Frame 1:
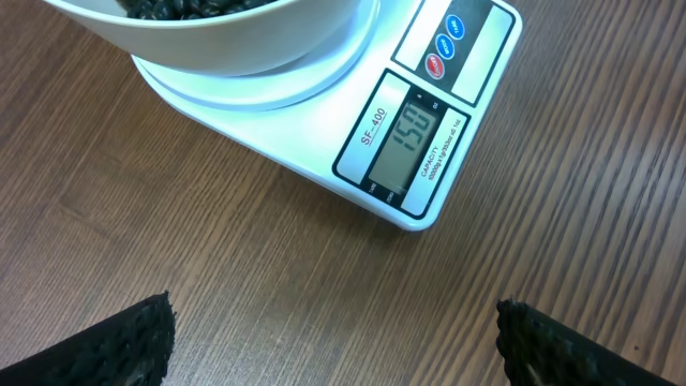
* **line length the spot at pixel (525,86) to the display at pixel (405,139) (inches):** 4
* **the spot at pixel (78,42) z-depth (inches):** 8
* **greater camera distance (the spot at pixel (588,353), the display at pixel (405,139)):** display at pixel (405,139)
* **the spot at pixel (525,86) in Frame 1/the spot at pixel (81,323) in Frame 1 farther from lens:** spot at pixel (525,86) in Frame 1
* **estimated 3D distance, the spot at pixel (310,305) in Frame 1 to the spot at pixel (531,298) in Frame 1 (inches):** 5
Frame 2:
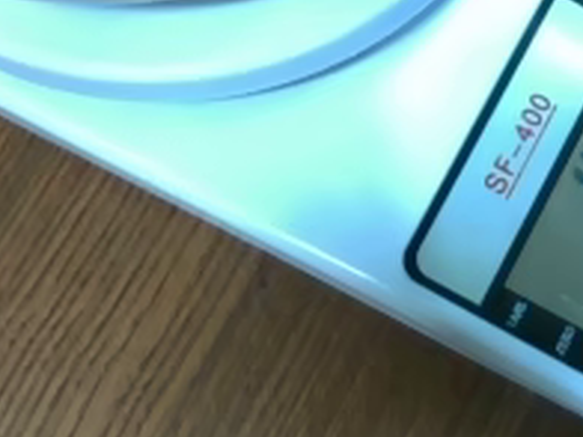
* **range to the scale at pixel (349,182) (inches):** 7
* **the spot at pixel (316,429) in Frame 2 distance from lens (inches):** 8
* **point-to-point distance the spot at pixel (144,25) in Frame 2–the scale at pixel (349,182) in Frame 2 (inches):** 2
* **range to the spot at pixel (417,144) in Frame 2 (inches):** 7
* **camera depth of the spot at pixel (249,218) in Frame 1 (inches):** 8
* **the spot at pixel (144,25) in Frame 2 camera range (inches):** 7
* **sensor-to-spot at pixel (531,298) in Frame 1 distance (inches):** 8
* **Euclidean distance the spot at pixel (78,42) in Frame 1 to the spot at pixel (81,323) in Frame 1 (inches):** 7
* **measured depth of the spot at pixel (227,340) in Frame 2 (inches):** 8
